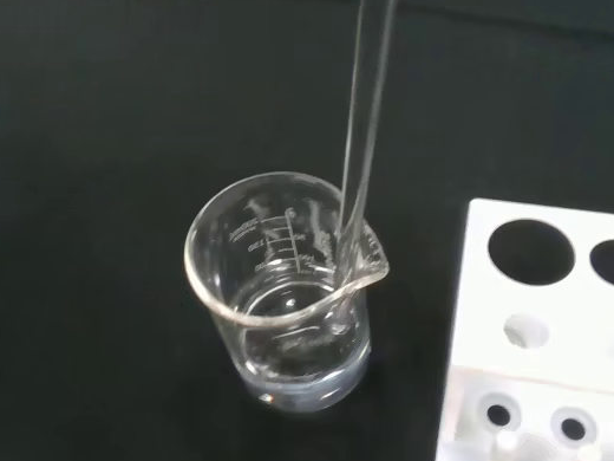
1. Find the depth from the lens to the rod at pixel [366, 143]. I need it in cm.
41 centimetres.
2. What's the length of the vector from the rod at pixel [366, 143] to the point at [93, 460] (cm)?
22 centimetres.
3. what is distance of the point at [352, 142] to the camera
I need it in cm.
42 centimetres.
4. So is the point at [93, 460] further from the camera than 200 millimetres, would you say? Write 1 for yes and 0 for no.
1
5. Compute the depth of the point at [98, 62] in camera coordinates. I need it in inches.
19 inches.
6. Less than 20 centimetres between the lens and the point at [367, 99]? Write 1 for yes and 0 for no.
0
